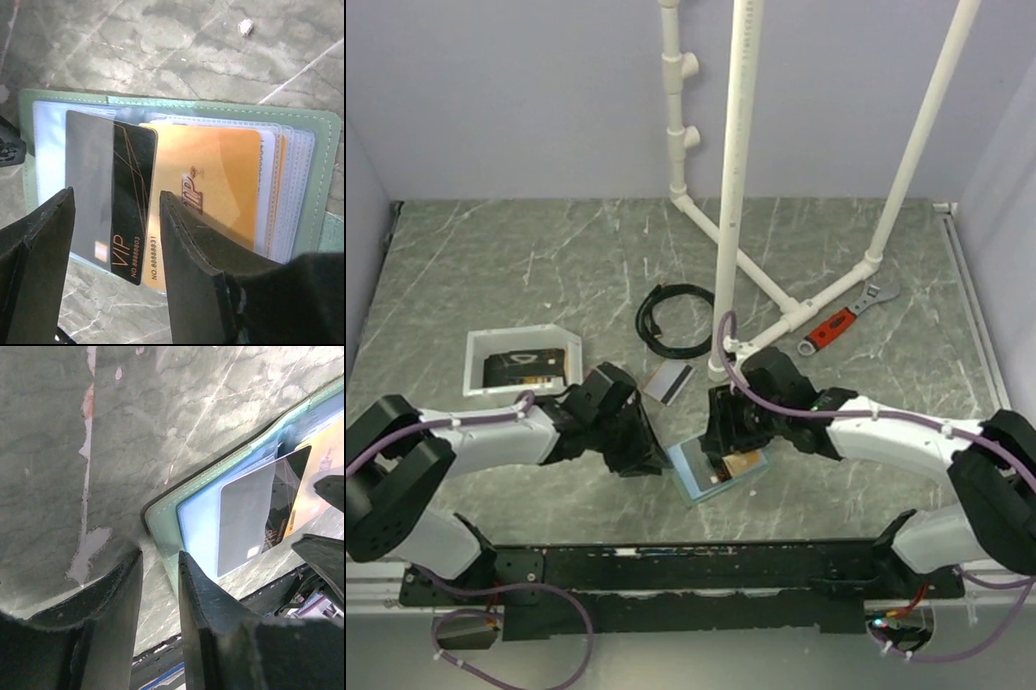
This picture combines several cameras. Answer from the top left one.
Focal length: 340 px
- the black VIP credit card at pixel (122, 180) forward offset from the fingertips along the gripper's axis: 0.017 m
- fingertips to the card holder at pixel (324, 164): 0.088 m
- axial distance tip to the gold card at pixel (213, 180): 0.006 m
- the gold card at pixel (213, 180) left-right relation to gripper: Right
